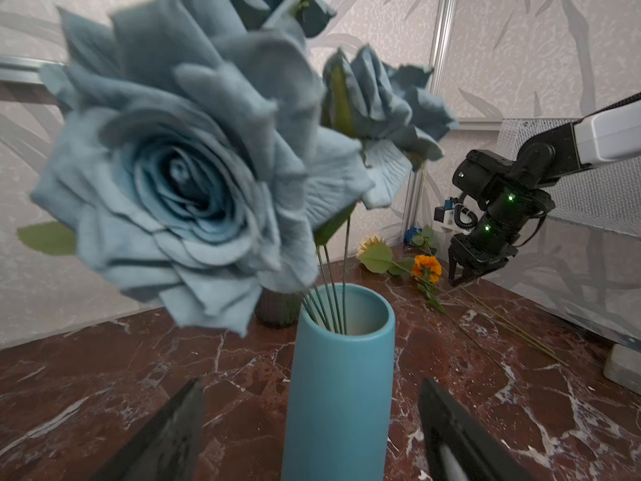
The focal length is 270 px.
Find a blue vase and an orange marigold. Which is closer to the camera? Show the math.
Blue vase: at (340, 396), depth ≈ 17.8 cm
Orange marigold: at (422, 261), depth ≈ 69.6 cm
Comparison: 17.8 < 69.6
Closer to the camera: blue vase
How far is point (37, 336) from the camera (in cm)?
47.4
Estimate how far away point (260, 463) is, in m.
0.306
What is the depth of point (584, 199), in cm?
52.1
